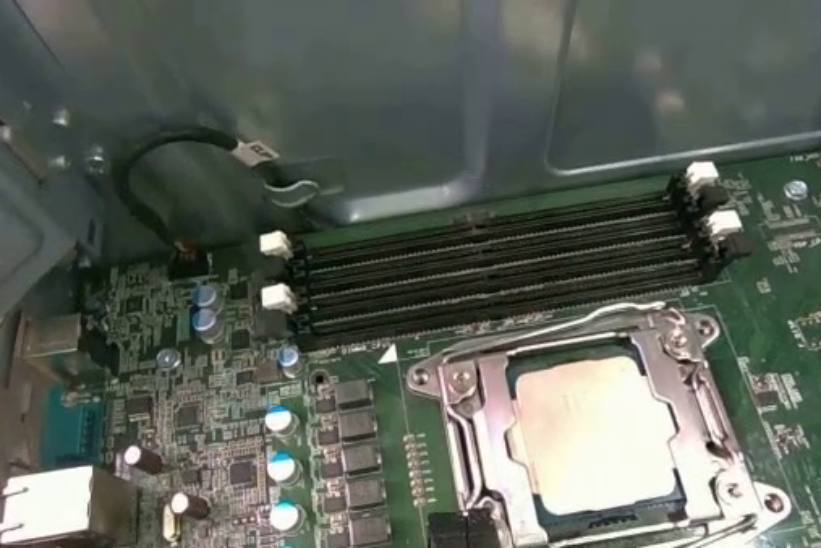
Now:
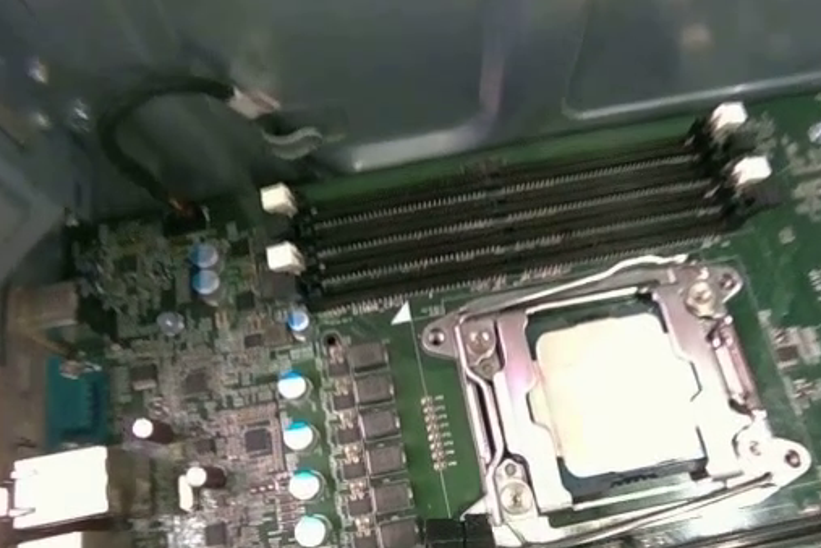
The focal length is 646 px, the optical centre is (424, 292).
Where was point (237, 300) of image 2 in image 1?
[232, 339]
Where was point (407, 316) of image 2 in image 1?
[393, 357]
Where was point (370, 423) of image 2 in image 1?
[351, 458]
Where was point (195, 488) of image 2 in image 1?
[177, 516]
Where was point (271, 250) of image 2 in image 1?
[265, 290]
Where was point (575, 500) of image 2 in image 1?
[552, 538]
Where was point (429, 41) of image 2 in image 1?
[415, 99]
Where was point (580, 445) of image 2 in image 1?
[557, 482]
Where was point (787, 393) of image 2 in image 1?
[768, 437]
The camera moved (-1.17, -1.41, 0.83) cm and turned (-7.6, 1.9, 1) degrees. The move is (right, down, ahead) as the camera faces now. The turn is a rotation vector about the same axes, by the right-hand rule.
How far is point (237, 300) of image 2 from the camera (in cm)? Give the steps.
Same point in image 1: (232, 339)
Lens distortion: small
With the camera's turn undone = (232, 339) rotated by (7.6, -1.9, -1) degrees = (209, 257)
Disparity in y = 257 - 300 = -43 px
Pixels from centre = 257 - 292 = -35 px
Depth = (focal length * move down - pixels from centre * move ahead) / disparity = (646 * (-1.41) - (-35) * 0.83) / (-43) = (-910.86 - (-29.05)) / (-43) = -881.81 / (-43) = 20.5 cm
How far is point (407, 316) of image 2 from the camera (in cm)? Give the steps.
Same point in image 1: (393, 357)
Lens distortion: small
With the camera's turn undone = (393, 357) rotated by (7.6, -1.9, -1) degrees = (372, 272)
Disparity in y = 272 - 316 = -44 px
Pixels from centre = 272 - 292 = -20 px
Depth = (focal length * move down - pixels from centre * move ahead) / disparity = (646 * (-1.41) - (-20) * 0.83) / (-44) = (-910.86 - (-16.6)) / (-44) = -894.26 / (-44) = 20.3 cm
